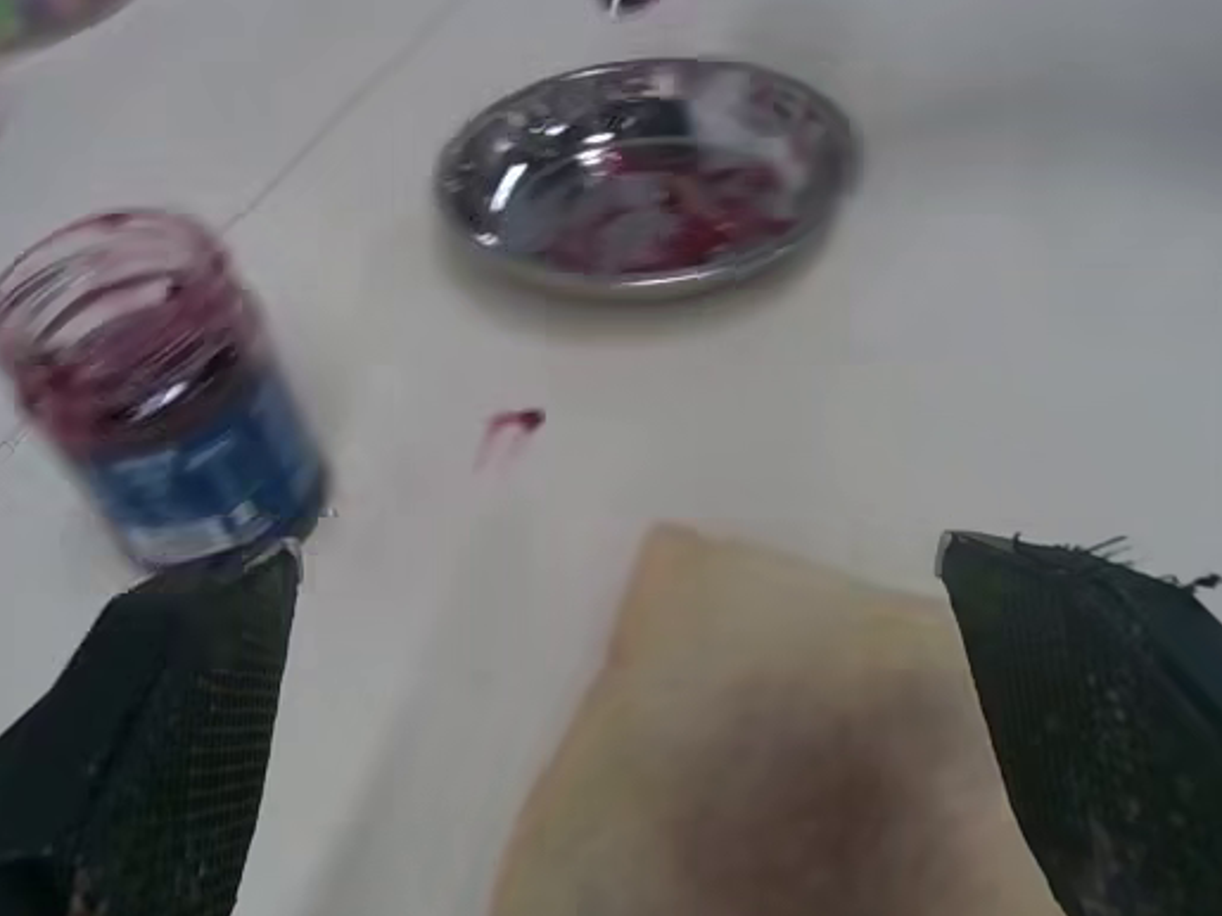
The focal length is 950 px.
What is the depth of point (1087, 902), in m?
0.077
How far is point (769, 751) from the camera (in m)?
0.187
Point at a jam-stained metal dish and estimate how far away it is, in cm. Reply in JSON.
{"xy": [637, 181], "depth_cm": 34.3}
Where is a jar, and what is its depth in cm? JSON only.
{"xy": [126, 335], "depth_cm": 19.5}
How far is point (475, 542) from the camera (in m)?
0.247
